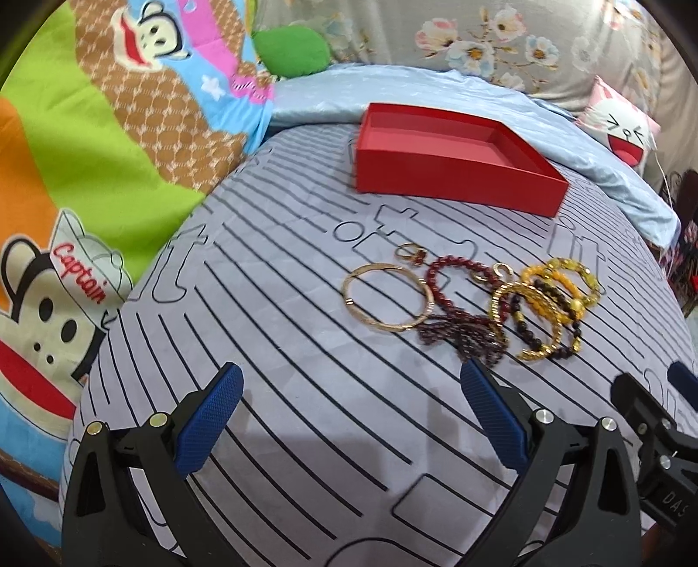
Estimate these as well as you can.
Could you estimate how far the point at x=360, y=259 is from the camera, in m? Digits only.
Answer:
0.20
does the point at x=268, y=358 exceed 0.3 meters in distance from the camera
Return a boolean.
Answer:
false
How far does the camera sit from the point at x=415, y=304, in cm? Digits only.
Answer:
17
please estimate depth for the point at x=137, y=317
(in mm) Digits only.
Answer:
164
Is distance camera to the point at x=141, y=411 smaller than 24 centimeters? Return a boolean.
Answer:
true
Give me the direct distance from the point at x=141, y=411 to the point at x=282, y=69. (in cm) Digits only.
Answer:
104
